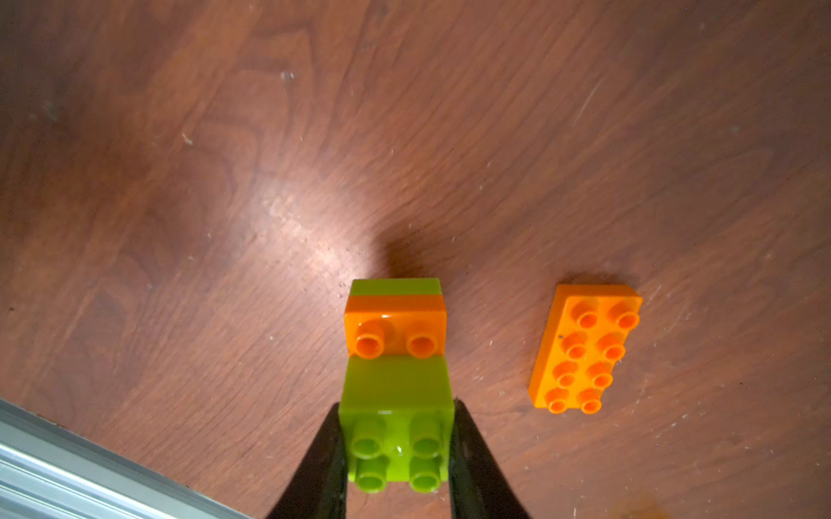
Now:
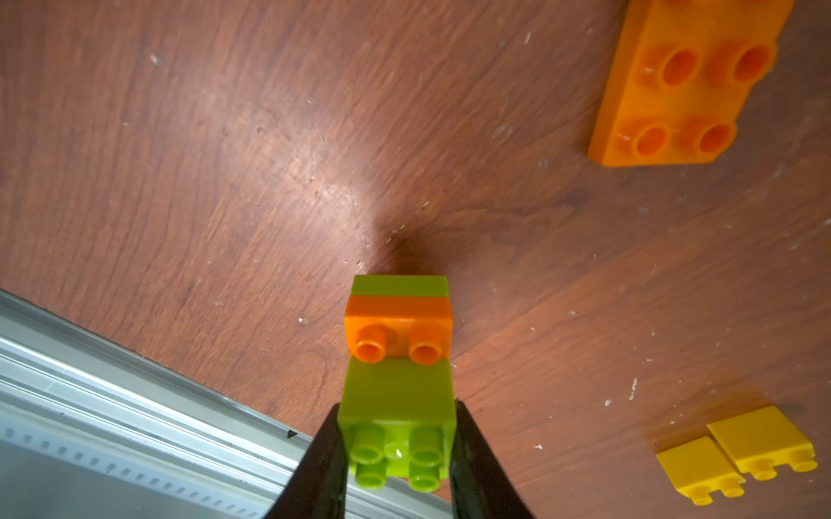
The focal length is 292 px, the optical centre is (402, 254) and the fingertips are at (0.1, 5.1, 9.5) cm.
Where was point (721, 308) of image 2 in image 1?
[624, 466]
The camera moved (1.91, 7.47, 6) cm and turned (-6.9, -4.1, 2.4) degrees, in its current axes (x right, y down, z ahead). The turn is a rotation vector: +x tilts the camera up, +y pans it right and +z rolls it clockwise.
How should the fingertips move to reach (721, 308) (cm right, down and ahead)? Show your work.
In image 1: (624, 466)
Lens distortion: small, but non-square pixels can throw off triangulation
Depth by eye: about 12.7 cm
Right of the camera: about 14.0 cm
Down from the camera: about 2.2 cm
From the fingertips = (right, down, depth) - fingertips = (14.0, 2.2, 12.7) - (0.1, 5.1, 9.5) = (13.9, -2.9, 3.2) cm
Between the fingers? no
